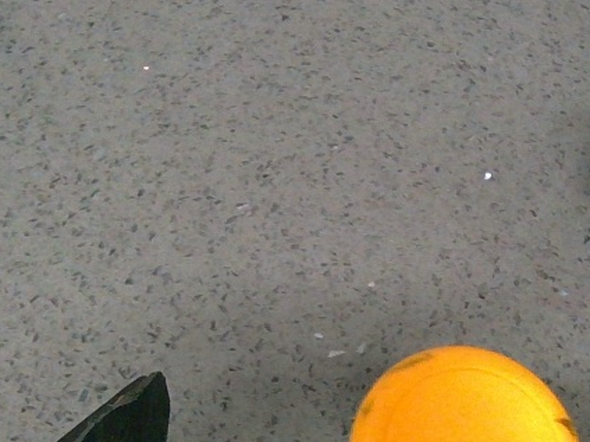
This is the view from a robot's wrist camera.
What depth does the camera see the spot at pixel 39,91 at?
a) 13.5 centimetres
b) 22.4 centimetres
b
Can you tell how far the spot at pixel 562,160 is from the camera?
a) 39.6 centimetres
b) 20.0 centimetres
b
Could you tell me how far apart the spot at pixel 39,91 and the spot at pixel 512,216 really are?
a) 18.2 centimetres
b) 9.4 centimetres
a
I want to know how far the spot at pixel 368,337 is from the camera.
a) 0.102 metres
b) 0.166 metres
b
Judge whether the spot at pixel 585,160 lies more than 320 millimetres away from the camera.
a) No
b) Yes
a
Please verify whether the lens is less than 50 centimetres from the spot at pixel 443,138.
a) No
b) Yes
b
